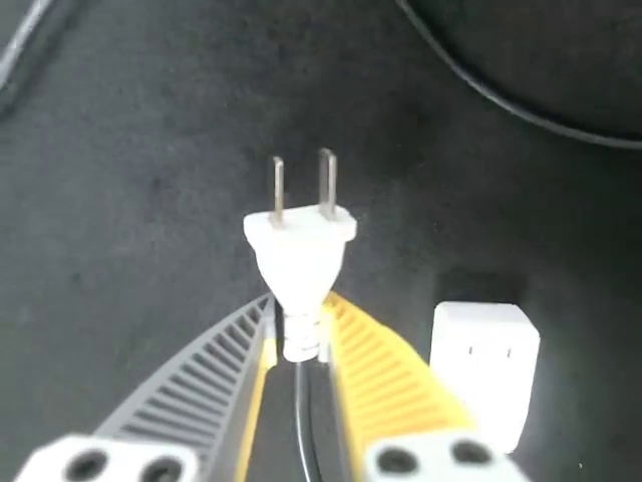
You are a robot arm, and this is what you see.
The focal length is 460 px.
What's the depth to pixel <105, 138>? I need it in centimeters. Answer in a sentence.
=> From where the picture was taken, pixel <105, 138> is about 14.9 centimeters away.
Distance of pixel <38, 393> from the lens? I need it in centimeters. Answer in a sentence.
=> Relative to the camera, pixel <38, 393> sits at a depth of 19.2 centimeters.
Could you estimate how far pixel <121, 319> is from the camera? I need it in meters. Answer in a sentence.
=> The range from the camera to pixel <121, 319> is 0.174 meters.
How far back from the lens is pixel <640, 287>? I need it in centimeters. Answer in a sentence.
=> In this image, the depth of pixel <640, 287> is roughly 15.2 centimeters.
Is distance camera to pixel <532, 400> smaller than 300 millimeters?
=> yes
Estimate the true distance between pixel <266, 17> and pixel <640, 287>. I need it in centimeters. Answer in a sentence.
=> distance from pixel <266, 17> to pixel <640, 287> is roughly 14.8 centimeters
